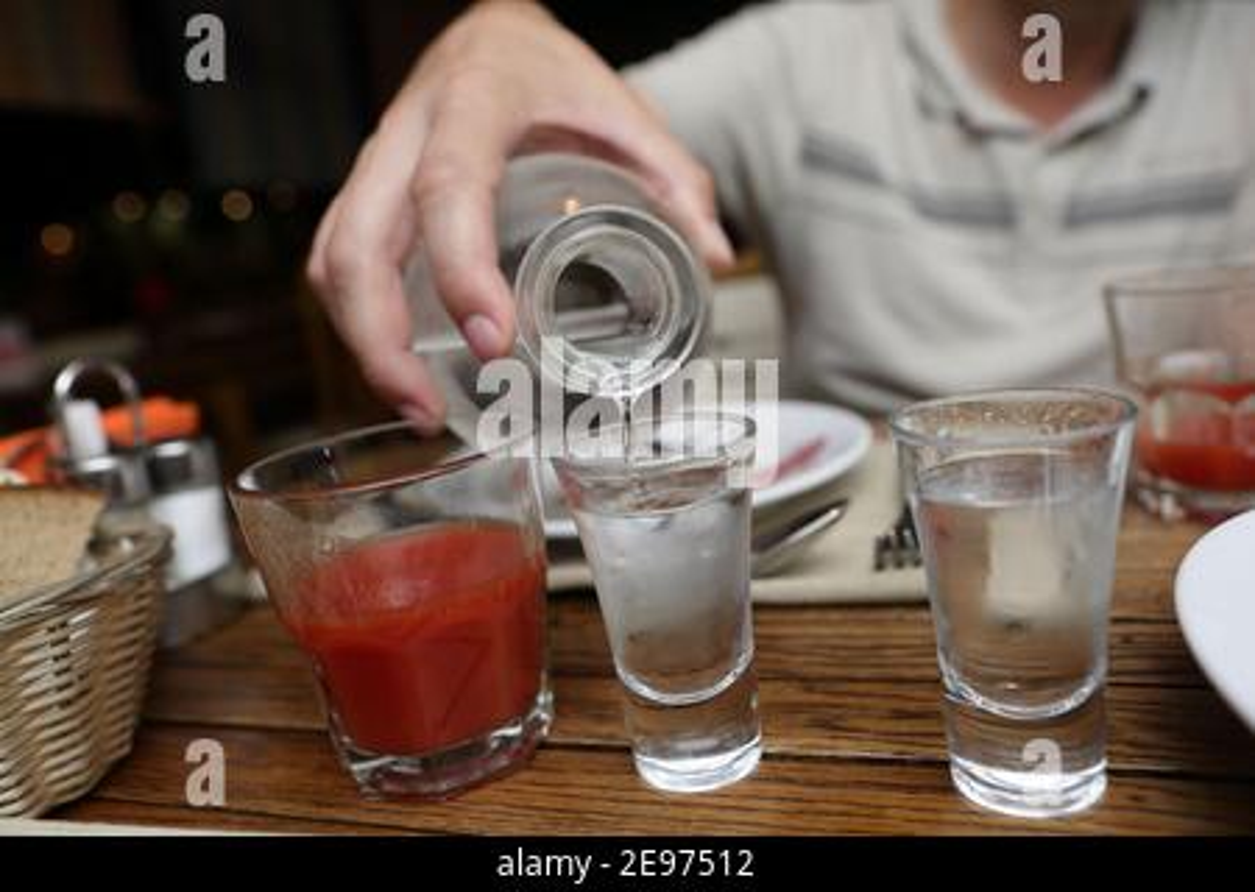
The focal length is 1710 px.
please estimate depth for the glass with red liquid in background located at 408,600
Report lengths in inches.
Approximately 16.5 inches
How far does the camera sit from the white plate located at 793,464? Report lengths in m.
Approximately 0.615 meters
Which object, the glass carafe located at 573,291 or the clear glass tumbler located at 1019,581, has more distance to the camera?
The glass carafe
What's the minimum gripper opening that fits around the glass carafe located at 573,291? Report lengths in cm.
Approximately 8.2 centimeters
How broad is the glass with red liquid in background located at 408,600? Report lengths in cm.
Approximately 6.5 centimeters
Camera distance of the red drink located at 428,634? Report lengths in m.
Approximately 0.421 meters
